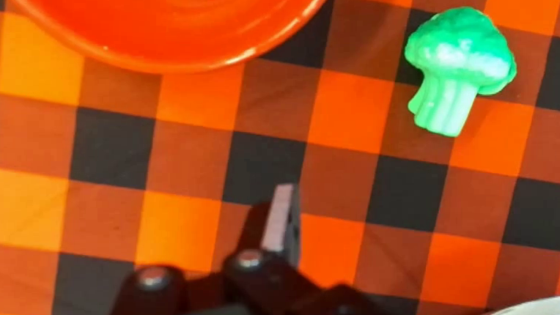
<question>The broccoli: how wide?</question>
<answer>About 4.3 centimetres across.</answer>
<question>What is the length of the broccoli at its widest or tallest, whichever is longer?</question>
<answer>It comes to about 6.2 centimetres.</answer>
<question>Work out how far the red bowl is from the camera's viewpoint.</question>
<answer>It's roughly 25.8 centimetres from the lens.</answer>
